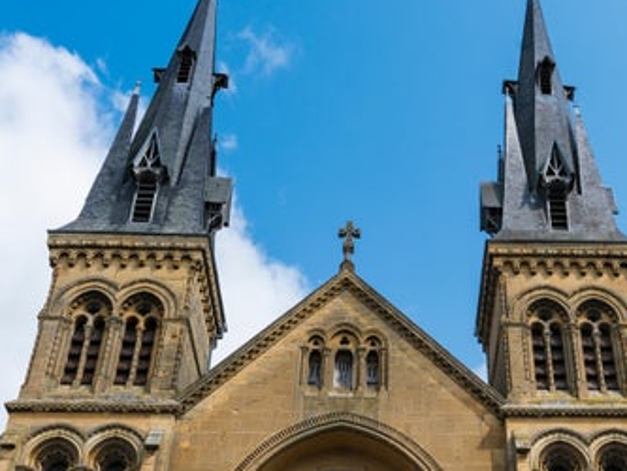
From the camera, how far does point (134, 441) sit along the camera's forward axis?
68.1 feet

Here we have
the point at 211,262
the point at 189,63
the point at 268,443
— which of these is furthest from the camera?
the point at 189,63

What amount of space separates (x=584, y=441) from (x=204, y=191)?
1159 cm

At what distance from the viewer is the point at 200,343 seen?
2554 centimetres

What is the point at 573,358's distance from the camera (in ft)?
73.1

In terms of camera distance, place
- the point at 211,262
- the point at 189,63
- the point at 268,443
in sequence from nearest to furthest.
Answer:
the point at 268,443 → the point at 211,262 → the point at 189,63

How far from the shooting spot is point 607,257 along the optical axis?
78.7 ft

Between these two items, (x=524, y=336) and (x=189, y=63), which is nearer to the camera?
(x=524, y=336)

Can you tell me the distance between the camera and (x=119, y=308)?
76.9ft

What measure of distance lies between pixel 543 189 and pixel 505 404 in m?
7.12

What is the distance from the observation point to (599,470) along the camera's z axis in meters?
20.3

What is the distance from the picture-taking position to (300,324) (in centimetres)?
2296

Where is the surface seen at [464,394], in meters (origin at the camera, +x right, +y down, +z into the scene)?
(3.18, 3.36, 21.44)

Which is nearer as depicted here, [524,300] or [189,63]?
[524,300]

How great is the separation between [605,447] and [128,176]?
44.9 feet

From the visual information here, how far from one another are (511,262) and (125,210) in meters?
9.58

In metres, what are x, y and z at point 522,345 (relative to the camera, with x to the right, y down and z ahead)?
(4.62, 2.44, 22.49)

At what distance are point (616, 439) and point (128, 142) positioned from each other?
1528 centimetres

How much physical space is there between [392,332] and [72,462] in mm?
7313

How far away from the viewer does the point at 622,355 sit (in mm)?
22288

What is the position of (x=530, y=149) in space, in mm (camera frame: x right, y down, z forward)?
(5982, -2357, 28354)

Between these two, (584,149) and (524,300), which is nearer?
(524,300)

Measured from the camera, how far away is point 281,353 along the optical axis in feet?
73.3
